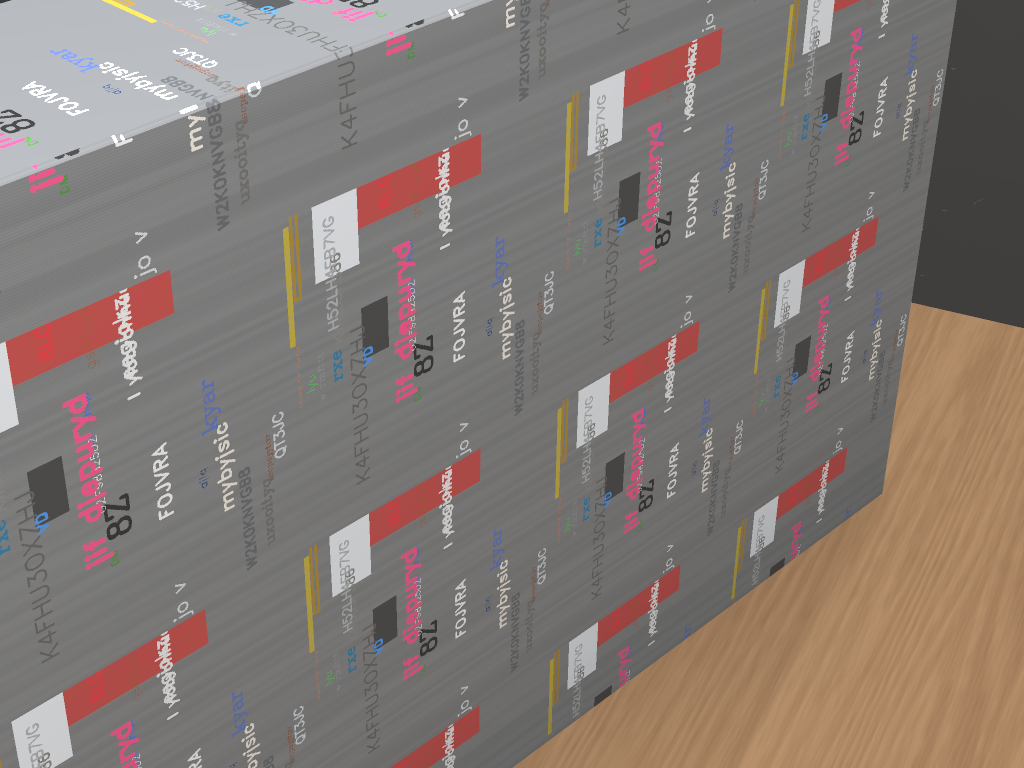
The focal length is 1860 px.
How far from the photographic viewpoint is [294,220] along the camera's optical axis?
0.992ft

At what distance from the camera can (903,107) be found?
0.436 metres

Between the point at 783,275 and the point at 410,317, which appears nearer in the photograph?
the point at 410,317

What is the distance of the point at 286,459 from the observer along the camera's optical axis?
1.064ft

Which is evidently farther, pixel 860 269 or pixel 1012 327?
pixel 1012 327

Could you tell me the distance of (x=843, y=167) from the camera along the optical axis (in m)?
0.426

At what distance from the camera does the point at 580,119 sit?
34.7 centimetres

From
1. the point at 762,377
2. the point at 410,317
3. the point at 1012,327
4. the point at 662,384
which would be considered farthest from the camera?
the point at 1012,327

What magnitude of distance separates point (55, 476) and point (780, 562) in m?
0.244

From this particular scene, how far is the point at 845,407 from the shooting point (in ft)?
1.560

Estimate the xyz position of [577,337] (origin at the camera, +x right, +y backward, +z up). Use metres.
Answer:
(0.013, -0.375, 0.009)

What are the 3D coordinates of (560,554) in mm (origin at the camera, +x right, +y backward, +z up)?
(11, -403, -37)

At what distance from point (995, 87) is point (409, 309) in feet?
1.783

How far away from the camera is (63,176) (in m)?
0.265

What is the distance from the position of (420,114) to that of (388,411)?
0.187ft

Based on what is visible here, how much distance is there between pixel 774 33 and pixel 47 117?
168 millimetres

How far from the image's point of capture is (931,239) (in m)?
0.861

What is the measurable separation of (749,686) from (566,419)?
0.103 metres

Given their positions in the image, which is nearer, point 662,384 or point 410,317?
point 410,317

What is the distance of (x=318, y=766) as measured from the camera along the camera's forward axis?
1.207ft

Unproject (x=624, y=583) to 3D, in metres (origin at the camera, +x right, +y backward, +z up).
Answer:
(0.026, -0.428, -0.046)

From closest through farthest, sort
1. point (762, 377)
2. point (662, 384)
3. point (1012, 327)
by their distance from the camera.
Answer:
point (662, 384), point (762, 377), point (1012, 327)

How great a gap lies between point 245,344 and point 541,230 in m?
0.071
